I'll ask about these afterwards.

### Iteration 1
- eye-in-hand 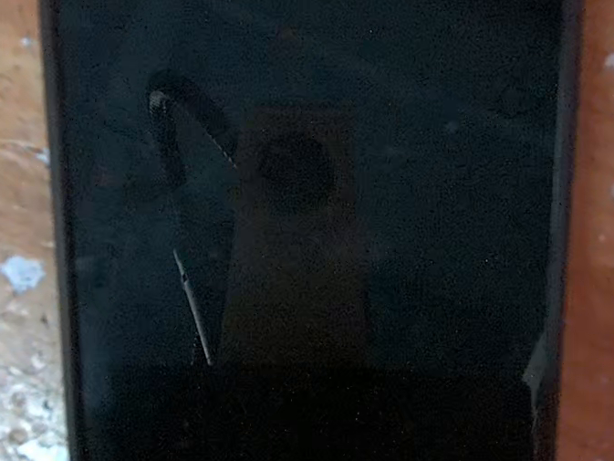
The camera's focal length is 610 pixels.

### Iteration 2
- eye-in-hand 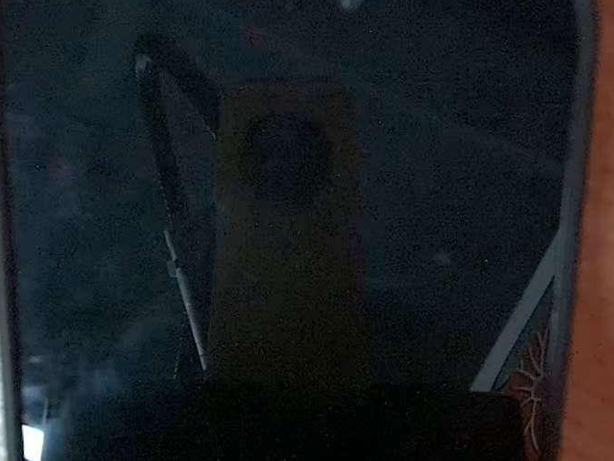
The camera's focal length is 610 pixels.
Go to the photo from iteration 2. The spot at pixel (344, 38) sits 8.3 centimetres from the camera.
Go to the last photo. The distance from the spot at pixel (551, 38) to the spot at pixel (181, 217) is 5.4 centimetres.
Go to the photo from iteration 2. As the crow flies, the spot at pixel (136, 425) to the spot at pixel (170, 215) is 2.9 centimetres.
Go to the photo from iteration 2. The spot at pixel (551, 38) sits 8.4 centimetres from the camera.
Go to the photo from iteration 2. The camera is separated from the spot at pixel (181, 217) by 8.4 centimetres.
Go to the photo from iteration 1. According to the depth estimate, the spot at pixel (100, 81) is 9.1 centimetres from the camera.
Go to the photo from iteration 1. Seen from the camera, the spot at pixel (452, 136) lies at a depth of 9.3 centimetres.
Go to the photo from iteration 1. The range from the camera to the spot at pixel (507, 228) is 9.4 centimetres.
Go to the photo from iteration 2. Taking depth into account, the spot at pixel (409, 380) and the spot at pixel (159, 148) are 4.6 centimetres apart.
